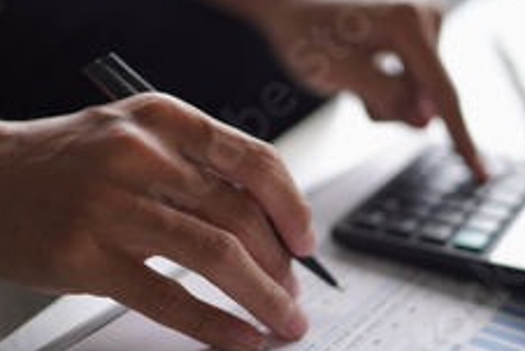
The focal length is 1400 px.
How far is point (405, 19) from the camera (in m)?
0.700
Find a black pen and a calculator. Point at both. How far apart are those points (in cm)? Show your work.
Black pen: pixel (138, 84), depth ≈ 57.9 cm
Calculator: pixel (509, 217), depth ≈ 60.1 cm
Gap in the image plane ≈ 16.7 cm
Depth gap = 60.1 − 57.9 = 2.2 cm
Straight-line distance = √(gap in the image plane² + depth gap²) = √(16.7² + 2.2²) = 16.8 cm
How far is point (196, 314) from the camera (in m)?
0.514
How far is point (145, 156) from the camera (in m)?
0.519
